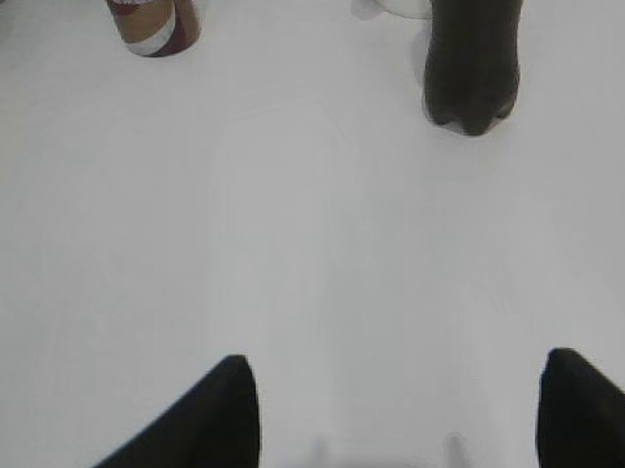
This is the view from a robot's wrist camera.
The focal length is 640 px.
camera view, up or down, to get the fingers pointed at the coffee bottle located at (153, 12) up
how far forward along the tool axis is the coffee bottle located at (153, 12) relative to the finger tips 34.7 cm
sideways move needed to align with the coffee bottle located at (153, 12)? 15.1 cm to the left
